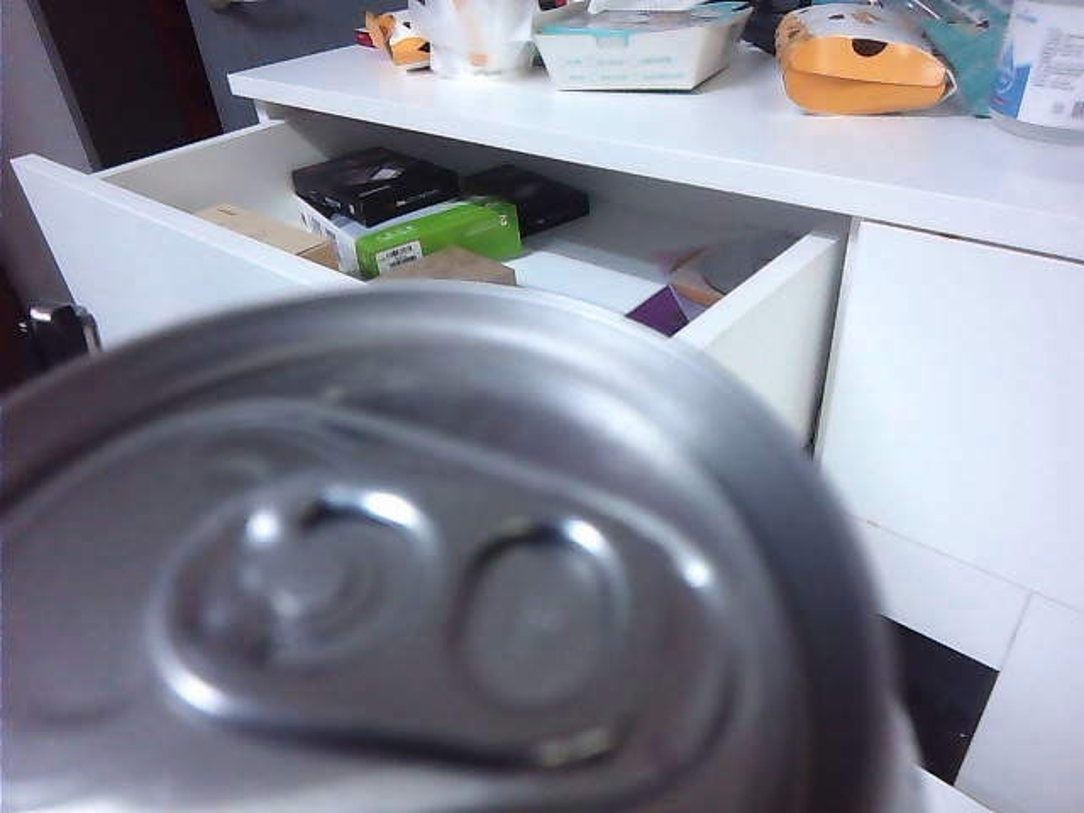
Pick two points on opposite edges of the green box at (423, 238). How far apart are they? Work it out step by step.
True size ≈ 13.6 cm
Opposite edges: (356, 248), (517, 225)
Size in pixels = √((517 − 356)² + (248 − 225)²) = 163 px
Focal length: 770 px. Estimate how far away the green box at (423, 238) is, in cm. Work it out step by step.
Distance from the camera = focal length × true size ÷ size in pixels = 770 × 13.6 ÷ 163 = 64.2 cm
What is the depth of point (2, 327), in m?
2.077
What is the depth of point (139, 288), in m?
0.593
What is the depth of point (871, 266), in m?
0.402
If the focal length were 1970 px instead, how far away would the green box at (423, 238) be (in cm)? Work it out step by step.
Distance from the camera = focal length × true size ÷ size in pixels = 1970 × 13.6 ÷ 163 = 164.4 cm
